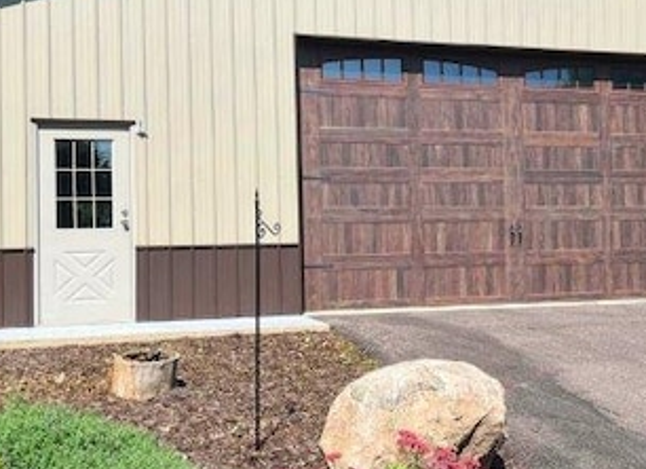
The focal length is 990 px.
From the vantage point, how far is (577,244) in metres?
11.6

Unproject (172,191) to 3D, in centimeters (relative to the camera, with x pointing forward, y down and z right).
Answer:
(1038, -44, -152)

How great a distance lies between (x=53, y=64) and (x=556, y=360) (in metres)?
5.66

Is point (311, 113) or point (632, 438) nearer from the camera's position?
point (632, 438)

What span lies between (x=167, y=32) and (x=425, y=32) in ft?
9.26

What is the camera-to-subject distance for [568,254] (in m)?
11.6

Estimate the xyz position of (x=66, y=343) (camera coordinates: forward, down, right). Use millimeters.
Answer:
(9171, 969, -2264)

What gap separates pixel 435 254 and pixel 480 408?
20.0ft

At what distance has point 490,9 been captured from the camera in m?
11.3

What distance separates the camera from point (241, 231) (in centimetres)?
1056

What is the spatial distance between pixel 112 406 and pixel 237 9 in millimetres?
5158

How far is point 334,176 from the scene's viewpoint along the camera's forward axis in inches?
428

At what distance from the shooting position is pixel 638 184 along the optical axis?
11760 mm

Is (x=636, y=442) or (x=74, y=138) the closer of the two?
(x=636, y=442)

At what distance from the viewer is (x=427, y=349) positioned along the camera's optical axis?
27.0ft

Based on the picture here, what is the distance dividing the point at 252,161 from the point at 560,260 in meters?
3.84

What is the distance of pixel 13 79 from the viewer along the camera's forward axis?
995 cm

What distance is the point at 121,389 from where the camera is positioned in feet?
23.3

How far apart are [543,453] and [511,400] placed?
1188 millimetres

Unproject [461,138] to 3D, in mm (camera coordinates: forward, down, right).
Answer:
(11236, -1103, 1587)
